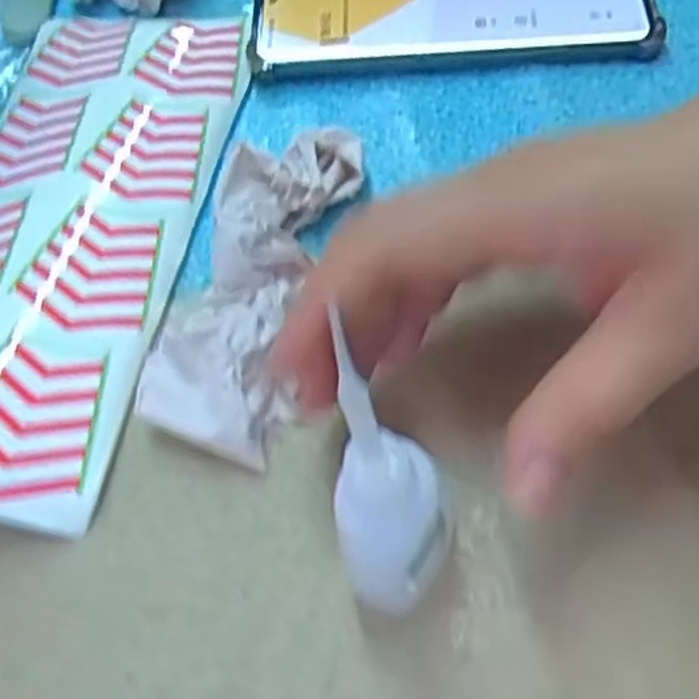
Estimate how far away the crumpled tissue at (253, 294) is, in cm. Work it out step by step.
Opposite edges: (328, 128), (197, 446)
Real size ≈ 11.3 cm
Size in pixels = √((328 − 197)² + (446 − 128)²) = 344 px
Focal length ≈ 830 px
Distance = focal length × real size ÷ size in pixels = 830 × 11.3 ÷ 344 = 27.3 cm
